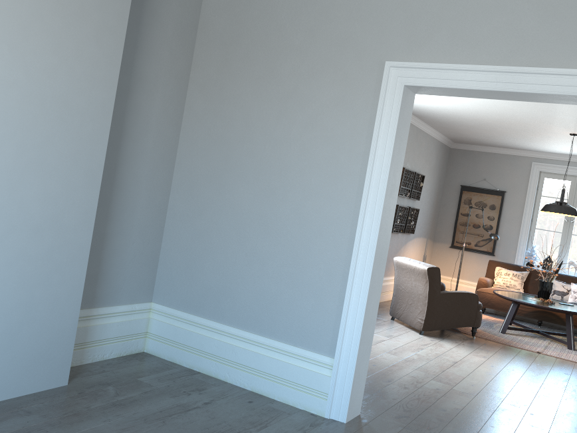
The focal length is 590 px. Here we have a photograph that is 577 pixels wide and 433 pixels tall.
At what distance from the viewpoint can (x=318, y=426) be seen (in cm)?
346

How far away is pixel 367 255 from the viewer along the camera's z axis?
3.56 m

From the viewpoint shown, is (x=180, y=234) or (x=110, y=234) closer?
(x=110, y=234)

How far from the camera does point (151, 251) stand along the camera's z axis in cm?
429

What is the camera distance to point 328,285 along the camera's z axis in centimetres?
369

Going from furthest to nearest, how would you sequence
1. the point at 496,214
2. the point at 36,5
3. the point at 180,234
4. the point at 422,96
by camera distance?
the point at 496,214 > the point at 422,96 > the point at 180,234 > the point at 36,5

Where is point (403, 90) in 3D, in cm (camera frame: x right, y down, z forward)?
(69, -76, 351)

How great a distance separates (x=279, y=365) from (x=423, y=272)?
327 centimetres

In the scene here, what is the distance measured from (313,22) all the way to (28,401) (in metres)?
2.80

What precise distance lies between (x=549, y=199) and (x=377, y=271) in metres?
7.27

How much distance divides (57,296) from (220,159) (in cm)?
144

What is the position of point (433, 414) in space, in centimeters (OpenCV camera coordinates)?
(98, 134, 399)

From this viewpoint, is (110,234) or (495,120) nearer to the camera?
(110,234)

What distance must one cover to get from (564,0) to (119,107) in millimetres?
2701

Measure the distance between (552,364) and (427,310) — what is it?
1403mm

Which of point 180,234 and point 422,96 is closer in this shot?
point 180,234

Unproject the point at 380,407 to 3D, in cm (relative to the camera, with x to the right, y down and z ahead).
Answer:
(62, 128, 397)

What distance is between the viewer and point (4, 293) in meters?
3.02

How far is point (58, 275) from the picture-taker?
3.29 m

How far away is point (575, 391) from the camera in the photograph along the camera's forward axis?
17.2 ft

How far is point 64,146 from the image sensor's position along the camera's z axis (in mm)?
3179

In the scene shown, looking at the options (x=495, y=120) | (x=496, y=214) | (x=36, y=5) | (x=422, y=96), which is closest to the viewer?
(x=36, y=5)

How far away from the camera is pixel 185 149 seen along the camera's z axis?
432 cm
